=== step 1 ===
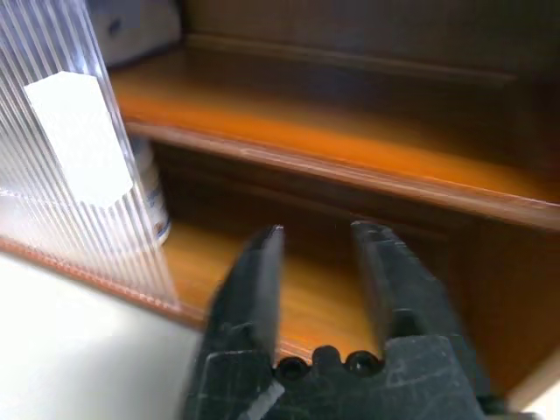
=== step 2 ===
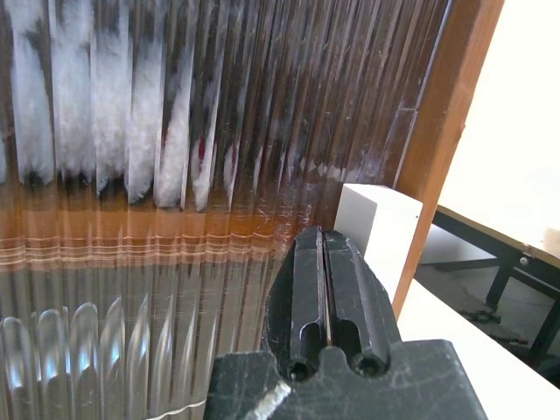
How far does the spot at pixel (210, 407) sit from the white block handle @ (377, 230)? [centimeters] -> 7.3 cm
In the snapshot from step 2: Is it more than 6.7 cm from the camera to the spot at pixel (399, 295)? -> yep
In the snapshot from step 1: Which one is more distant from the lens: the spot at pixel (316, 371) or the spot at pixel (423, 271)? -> the spot at pixel (423, 271)
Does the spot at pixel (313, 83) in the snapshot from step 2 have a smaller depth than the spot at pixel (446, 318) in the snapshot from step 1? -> nope
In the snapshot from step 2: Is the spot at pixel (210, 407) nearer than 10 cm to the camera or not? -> yep
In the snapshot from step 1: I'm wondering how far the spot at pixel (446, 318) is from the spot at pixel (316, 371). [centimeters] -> 3.4 cm
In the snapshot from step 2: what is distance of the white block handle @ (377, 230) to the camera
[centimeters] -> 11.0 cm
